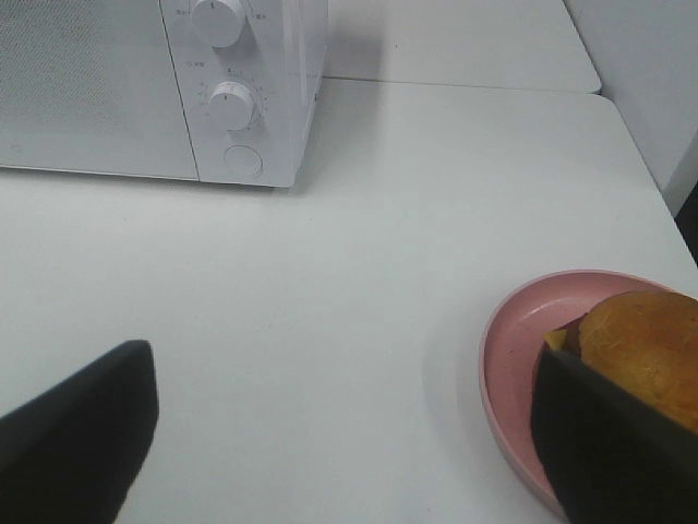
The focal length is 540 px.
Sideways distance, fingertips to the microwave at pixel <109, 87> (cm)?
left 19.4 cm
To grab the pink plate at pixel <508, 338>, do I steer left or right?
right
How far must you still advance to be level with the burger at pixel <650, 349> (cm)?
14.2 cm
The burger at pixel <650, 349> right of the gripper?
yes
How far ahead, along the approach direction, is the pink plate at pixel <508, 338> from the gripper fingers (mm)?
253 mm
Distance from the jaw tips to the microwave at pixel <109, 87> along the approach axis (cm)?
38.0 cm
